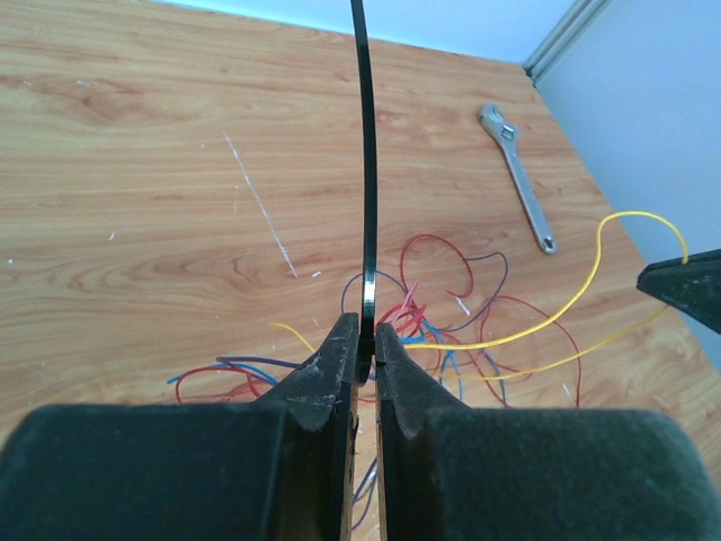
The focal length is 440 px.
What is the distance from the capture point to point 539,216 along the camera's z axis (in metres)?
0.572

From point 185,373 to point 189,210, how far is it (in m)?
0.142

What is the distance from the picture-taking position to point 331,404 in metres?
0.079

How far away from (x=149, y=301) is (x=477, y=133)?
1.589 ft

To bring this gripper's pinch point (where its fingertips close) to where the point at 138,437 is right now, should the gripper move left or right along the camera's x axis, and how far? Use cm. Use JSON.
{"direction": "left", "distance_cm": 1.7}

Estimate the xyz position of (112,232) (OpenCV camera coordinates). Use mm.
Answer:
(-197, -32, 337)

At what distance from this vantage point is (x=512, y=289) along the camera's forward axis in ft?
1.629

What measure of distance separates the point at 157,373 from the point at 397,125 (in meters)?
0.400

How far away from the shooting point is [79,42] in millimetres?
409

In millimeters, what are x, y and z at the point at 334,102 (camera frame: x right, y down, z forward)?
(-40, -205, 521)

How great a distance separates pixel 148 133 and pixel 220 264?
0.144 m

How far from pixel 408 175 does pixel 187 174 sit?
0.244 m

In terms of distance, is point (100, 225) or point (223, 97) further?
point (223, 97)

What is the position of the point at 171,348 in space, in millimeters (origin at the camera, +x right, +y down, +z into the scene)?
(-141, 53, 316)

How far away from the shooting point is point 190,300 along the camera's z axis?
0.338 metres

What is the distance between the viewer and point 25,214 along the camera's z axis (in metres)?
0.317

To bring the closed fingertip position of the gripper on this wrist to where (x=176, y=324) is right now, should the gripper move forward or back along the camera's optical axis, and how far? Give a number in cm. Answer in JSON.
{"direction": "forward", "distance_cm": 17.6}

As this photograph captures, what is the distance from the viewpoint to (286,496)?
0.119 ft

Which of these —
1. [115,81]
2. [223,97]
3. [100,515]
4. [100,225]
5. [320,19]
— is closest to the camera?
[100,515]

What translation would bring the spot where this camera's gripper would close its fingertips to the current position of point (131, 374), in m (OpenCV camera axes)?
(-0.160, 0.050, 0.147)

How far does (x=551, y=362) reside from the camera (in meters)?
0.468

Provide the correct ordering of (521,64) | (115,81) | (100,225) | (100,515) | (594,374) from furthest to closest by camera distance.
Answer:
(521,64)
(594,374)
(115,81)
(100,225)
(100,515)

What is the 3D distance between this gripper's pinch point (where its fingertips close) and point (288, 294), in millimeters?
236

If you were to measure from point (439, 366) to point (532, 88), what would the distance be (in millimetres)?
589

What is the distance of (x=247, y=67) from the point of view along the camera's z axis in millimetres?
488

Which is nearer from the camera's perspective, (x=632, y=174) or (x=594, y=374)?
(x=594, y=374)

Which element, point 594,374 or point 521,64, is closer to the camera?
point 594,374
